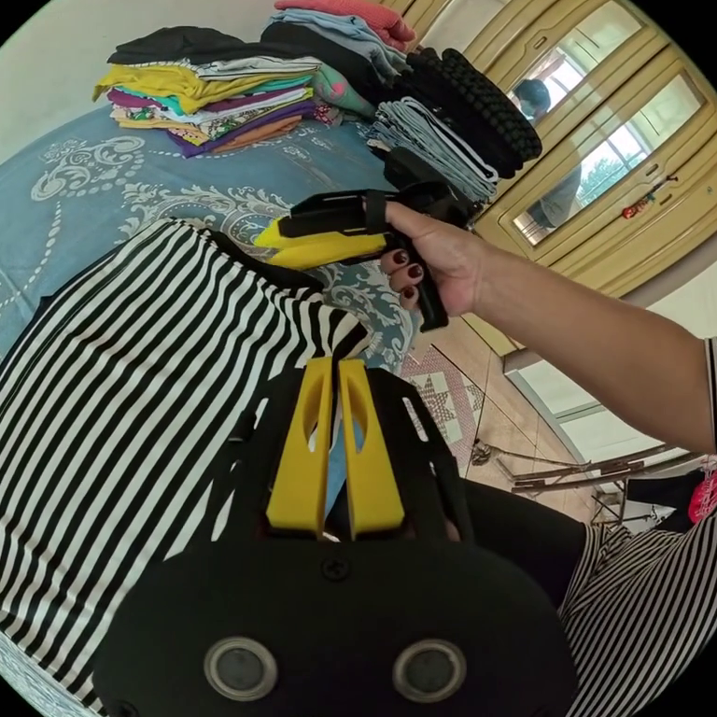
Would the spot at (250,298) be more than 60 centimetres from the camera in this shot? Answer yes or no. no
